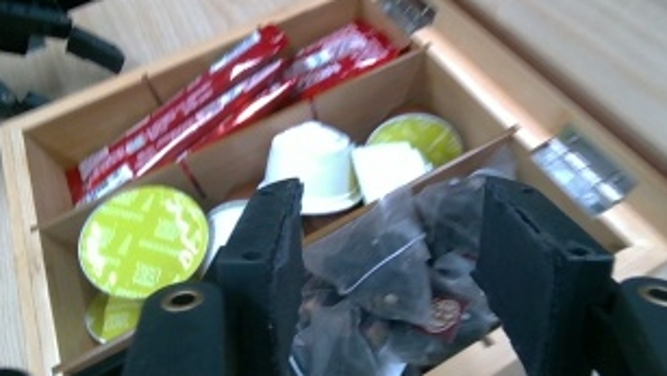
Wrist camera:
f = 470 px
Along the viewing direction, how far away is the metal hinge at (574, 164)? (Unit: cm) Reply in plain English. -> Looking through the camera, the metal hinge at (574, 164) is about 19.9 cm away.
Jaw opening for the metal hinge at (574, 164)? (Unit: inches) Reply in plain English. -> The metal hinge at (574, 164) measures 0.8 in across.
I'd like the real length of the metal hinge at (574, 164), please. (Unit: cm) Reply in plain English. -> The longest visible dimension of the metal hinge at (574, 164) is 3.7 cm.
